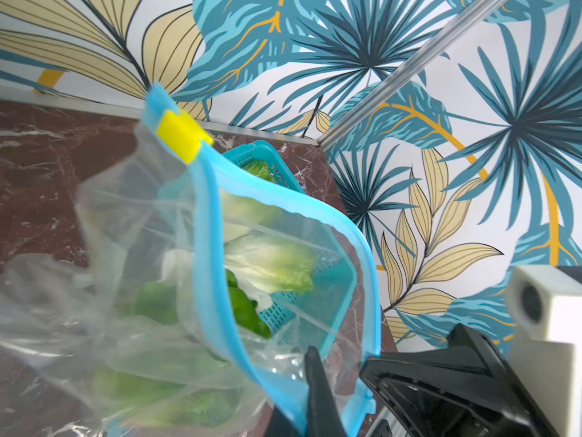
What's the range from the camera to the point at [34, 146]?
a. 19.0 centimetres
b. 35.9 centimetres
b
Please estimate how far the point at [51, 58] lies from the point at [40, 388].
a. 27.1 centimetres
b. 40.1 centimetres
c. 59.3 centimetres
b
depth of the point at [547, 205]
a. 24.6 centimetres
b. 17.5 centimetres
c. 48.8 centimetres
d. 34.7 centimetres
c
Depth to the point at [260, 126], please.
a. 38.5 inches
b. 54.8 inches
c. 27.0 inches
c
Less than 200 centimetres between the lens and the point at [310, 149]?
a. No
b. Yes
b
